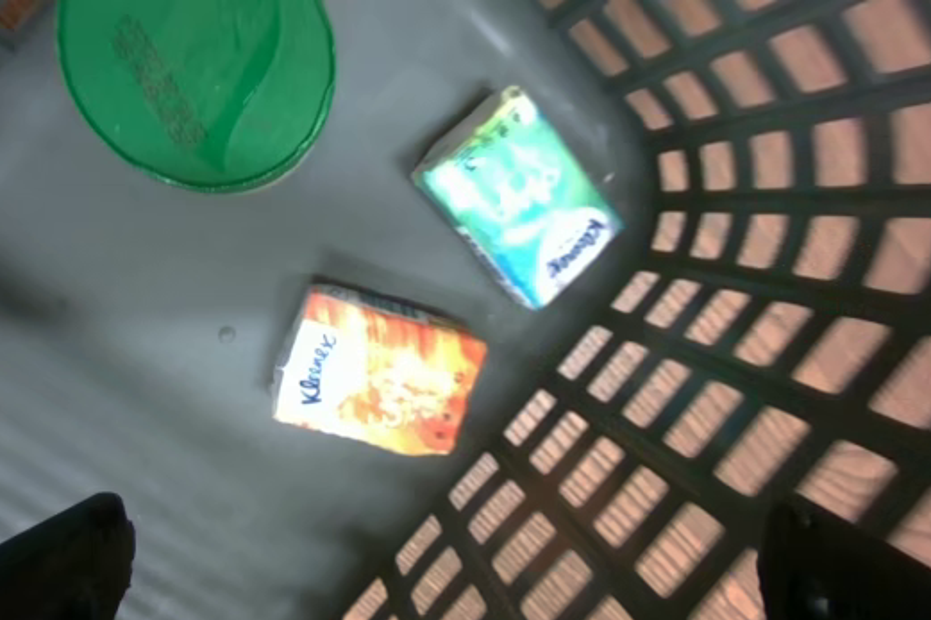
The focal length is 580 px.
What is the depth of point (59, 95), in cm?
20.4
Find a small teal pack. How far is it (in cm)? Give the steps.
Pixel: (499, 172)
Opposite edges: (459, 124), (582, 271)
Apparent size = √((582 - 459)² + (271 - 124)²) = 192 px
Real size ≈ 7.6 cm
Depth = focal length × real size / apparent size = 580 × 7.6 / 192 = 23.0 cm
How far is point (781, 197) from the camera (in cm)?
19.4
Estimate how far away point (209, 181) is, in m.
0.150
